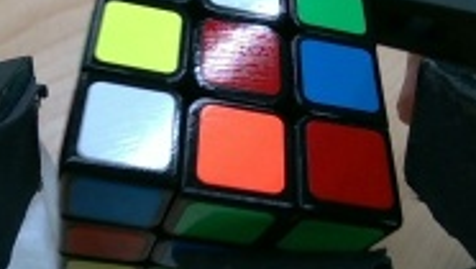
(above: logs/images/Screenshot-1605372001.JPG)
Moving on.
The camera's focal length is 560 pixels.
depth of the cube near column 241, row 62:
10.6 centimeters
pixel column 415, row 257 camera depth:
24.3 centimeters
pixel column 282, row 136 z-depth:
10.0 centimeters
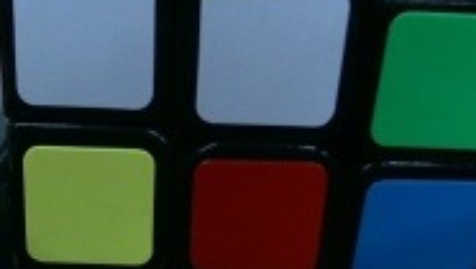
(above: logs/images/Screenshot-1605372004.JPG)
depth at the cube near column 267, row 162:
7.0 centimeters
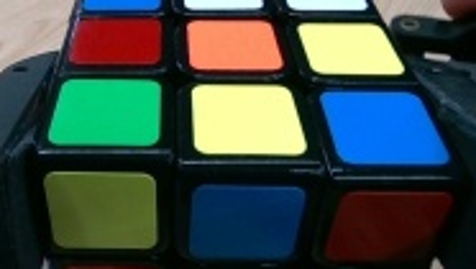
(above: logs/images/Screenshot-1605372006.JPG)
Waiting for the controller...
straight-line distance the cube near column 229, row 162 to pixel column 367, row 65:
3.5 centimeters
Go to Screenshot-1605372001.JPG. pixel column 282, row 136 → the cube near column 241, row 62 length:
1.7 centimeters
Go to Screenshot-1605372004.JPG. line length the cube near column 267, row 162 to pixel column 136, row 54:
2.1 centimeters
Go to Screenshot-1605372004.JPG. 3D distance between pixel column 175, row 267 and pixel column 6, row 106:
3.0 centimeters
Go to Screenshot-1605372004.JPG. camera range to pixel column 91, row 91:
6.6 centimeters
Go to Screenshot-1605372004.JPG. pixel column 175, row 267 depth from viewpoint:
7.4 centimeters
